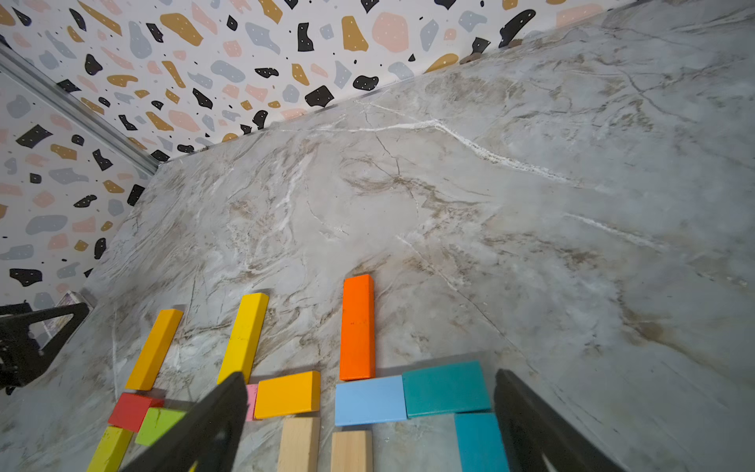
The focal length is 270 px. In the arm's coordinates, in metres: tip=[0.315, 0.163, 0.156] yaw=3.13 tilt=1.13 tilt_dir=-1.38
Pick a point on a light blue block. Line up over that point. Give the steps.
Light blue block: at (368, 400)
Going straight down, the gripper lands at: (442, 413)
Offset right in the picture ≈ -0.057 m
Offset up in the picture ≈ 0.009 m
Picture right, in the arm's axes = (cos(yaw), sin(yaw)) = (cos(3.13), sin(3.13)) = (-1.000, 0.012)
Picture up, in the arm's axes = (-sin(yaw), cos(yaw)) = (-0.012, -1.000)
Move = offset right × picture right + offset up × picture up = -0.057 × (-1.000, 0.012) + 0.009 × (-0.012, -1.000) = (0.057, -0.010) m
New position = tip + move = (0.315, 0.163) + (0.057, -0.010) = (0.372, 0.153) m
Length of the move = √(0.057² + (-0.010)²) = 0.058 m
Lined up before moving (within 0.02 m)? 0.058 ≥ 0.02, so no
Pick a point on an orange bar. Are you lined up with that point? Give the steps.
Orange bar: at (358, 321)
Going straight down, the gripper lands at: (442, 413)
Offset right in the picture ≈ -0.067 m
Offset up in the picture ≈ 0.068 m
Picture right, in the arm's axes = (cos(yaw), sin(yaw)) = (cos(3.13), sin(3.13)) = (-1.000, 0.012)
Picture up, in the arm's axes = (-sin(yaw), cos(yaw)) = (-0.012, -1.000)
Move = offset right × picture right + offset up × picture up = -0.067 × (-1.000, 0.012) + 0.068 × (-0.012, -1.000) = (0.066, -0.069) m
New position = tip + move = (0.315, 0.163) + (0.066, -0.069) = (0.381, 0.094) m
Length of the move = √(0.066² + (-0.069)²) = 0.095 m
Lined up (within 0.02 m)? 0.095 ≥ 0.02, so no
